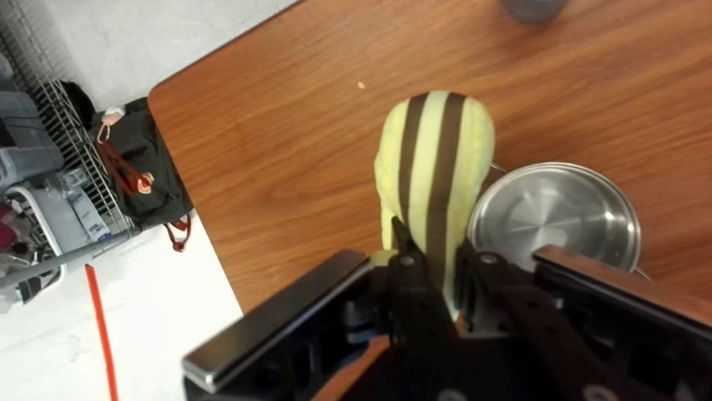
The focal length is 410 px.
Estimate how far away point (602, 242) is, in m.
0.256
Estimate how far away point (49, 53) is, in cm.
124.3
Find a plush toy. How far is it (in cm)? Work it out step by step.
Pixel: (434, 157)
Endpoints: (376, 187), (472, 209)
Apparent size = √((472 − 376)² + (209 − 187)²) = 98 px
True size ≈ 3.9 cm
Depth = focal length × true size / apparent size = 410 × 3.9 / 98 = 16.3 cm
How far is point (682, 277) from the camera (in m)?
0.274
